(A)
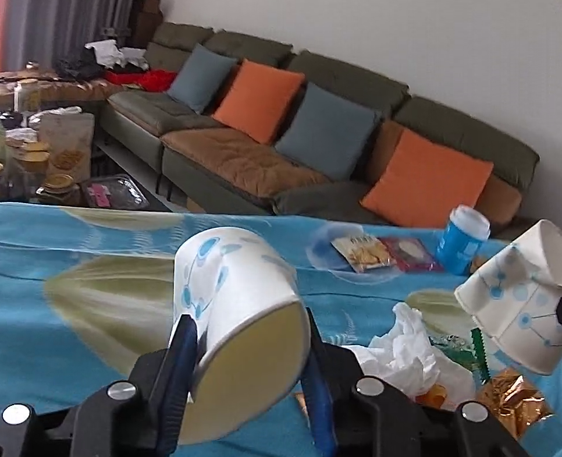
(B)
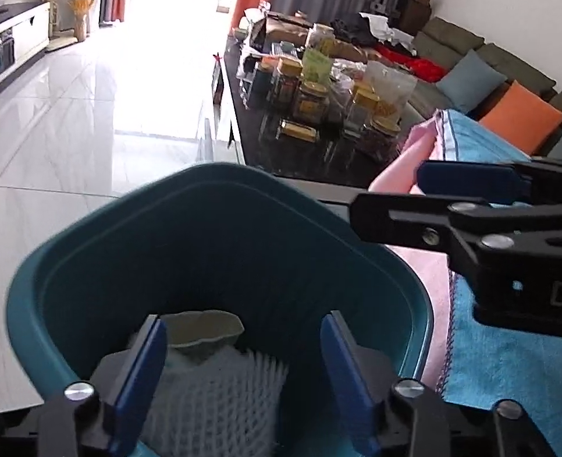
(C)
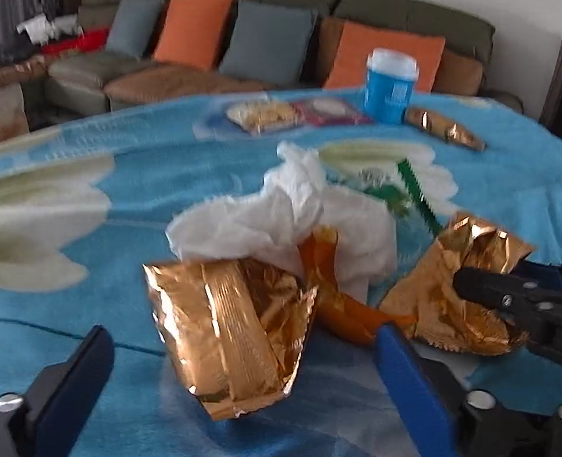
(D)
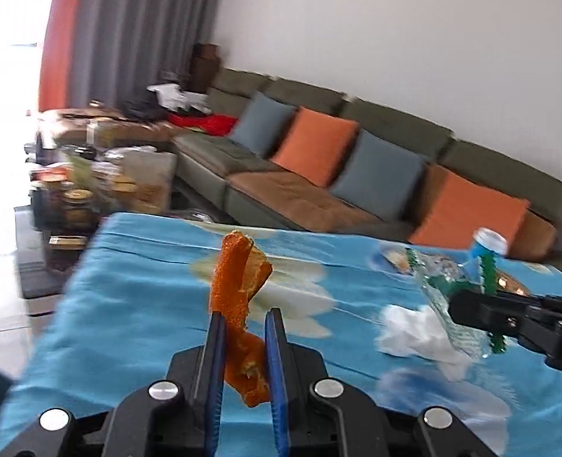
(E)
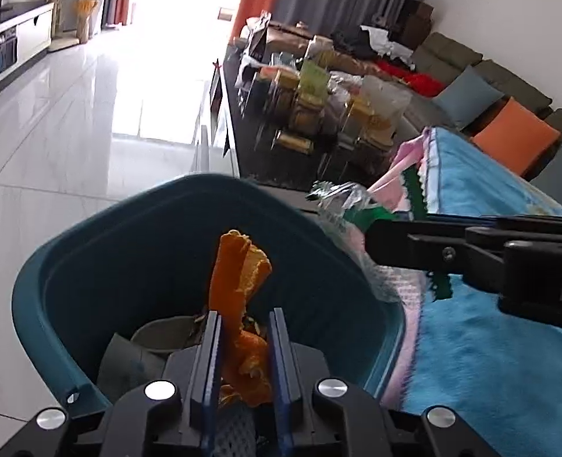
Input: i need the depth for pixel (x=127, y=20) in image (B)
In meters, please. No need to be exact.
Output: 2.9 m from the camera.
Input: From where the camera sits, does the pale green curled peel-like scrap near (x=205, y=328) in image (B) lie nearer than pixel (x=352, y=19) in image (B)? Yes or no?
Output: yes
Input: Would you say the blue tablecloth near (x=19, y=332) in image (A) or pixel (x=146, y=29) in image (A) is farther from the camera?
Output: That would be pixel (x=146, y=29) in image (A).
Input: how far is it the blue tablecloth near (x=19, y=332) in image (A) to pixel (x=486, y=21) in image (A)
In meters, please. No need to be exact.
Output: Roughly 1.9 m.
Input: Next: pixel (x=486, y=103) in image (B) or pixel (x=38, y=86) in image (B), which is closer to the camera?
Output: That's pixel (x=38, y=86) in image (B).
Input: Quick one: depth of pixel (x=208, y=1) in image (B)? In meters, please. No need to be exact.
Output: I'd estimate 3.0 m.
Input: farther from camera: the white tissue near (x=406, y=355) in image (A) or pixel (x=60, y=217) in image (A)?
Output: Pixel (x=60, y=217) in image (A) sits farther back.
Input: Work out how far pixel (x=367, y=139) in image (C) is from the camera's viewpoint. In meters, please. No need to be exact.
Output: Maybe 0.3 m.
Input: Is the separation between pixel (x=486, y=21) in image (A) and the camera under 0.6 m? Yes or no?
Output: no
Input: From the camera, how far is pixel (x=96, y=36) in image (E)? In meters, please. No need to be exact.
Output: It's 2.5 m away.
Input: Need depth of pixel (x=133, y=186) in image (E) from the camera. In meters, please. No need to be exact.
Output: 1.2 m.
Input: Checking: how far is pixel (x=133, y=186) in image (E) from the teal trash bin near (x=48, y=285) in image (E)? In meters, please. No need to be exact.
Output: About 1.2 m, straight-line.
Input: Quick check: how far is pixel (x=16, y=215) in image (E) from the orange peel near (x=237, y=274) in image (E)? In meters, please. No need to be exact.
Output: Roughly 1.2 m in a straight line.
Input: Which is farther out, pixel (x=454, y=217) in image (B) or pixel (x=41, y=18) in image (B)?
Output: Pixel (x=41, y=18) in image (B), by depth.
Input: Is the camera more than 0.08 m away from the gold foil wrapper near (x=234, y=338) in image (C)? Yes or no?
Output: yes
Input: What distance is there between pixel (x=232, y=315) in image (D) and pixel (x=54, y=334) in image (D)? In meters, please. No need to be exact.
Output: Roughly 0.2 m.
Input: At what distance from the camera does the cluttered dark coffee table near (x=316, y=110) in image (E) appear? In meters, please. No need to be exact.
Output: 1.0 m.
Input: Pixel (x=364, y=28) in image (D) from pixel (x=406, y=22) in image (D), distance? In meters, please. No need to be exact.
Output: They're about 0.3 m apart.
